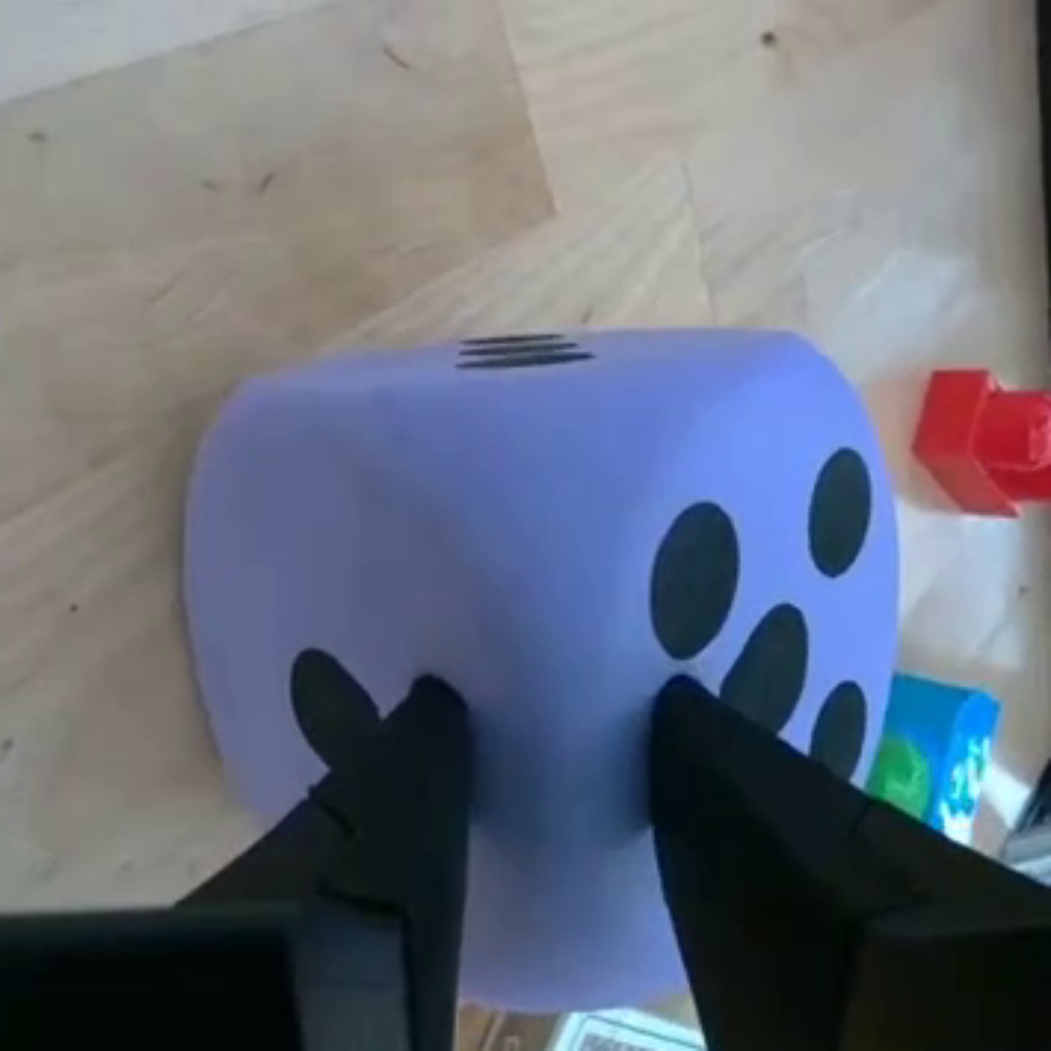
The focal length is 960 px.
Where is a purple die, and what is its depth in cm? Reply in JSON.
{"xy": [555, 516], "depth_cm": 9.3}
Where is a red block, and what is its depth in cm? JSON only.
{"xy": [1002, 448], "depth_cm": 30.0}
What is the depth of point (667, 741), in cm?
9.2
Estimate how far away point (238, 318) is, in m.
0.14
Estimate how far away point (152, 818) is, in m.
0.14
